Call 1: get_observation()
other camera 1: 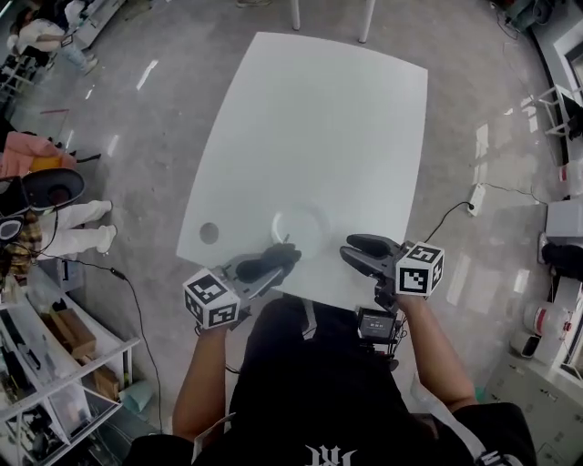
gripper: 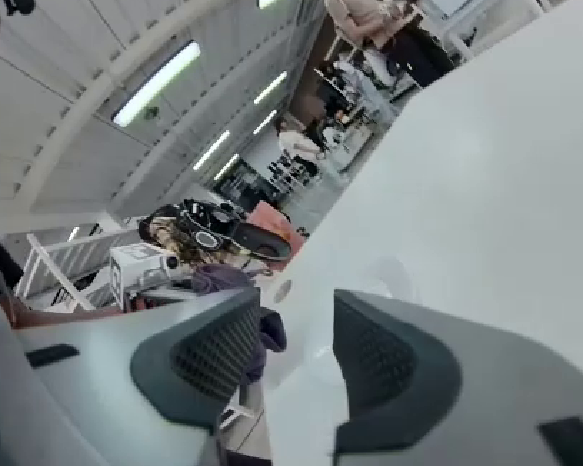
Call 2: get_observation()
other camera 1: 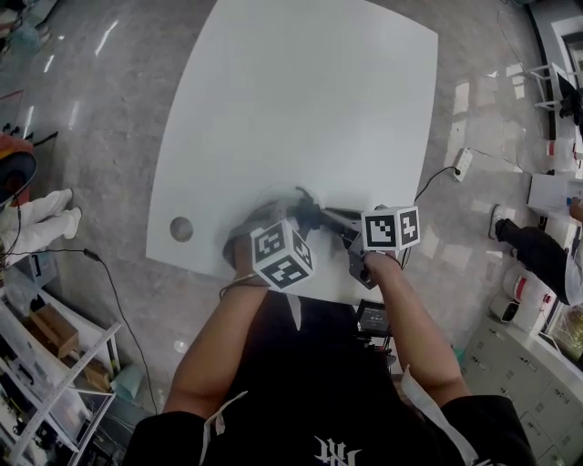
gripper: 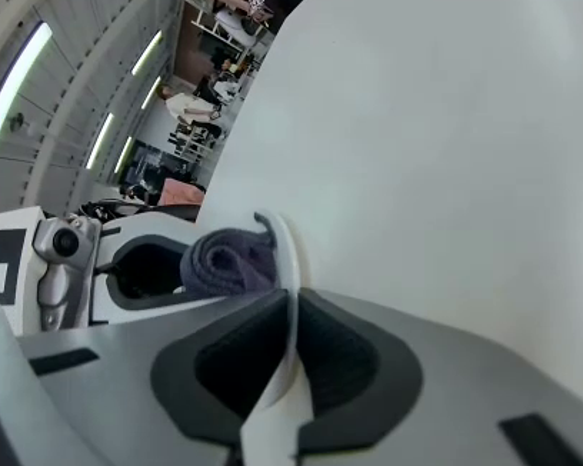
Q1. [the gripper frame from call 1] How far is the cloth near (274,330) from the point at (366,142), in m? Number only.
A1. 4.21

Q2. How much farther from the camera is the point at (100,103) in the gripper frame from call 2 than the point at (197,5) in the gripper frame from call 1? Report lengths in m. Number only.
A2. 1.61

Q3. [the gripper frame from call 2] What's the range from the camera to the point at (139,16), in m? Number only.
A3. 2.16

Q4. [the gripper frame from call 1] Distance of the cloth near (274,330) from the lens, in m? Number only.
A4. 0.26

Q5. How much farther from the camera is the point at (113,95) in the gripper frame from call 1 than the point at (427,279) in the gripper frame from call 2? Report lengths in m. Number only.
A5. 1.52

